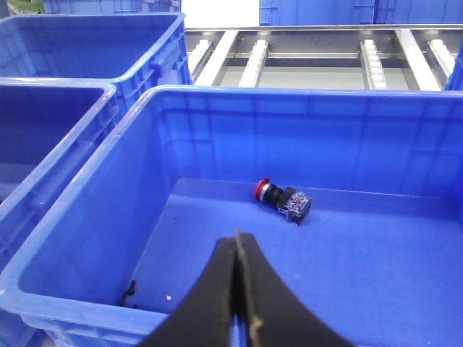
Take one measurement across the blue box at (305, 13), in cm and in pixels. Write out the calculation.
Real span ≈ 41.2 cm
Opposite edges: (260, 13), (373, 13)
Span in the image = 373 - 260 = 113 px
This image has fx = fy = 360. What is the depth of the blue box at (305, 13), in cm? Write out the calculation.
Depth = focal length * real span / span in the image = 360 * 41.2 / 113 = 131.3 cm
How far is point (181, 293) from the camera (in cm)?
41.4
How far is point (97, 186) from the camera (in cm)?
35.8
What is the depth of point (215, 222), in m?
0.50
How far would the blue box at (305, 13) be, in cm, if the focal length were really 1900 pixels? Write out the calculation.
Depth = focal length * real span / span in the image = 1900 * 41.2 / 113 = 692.7 cm
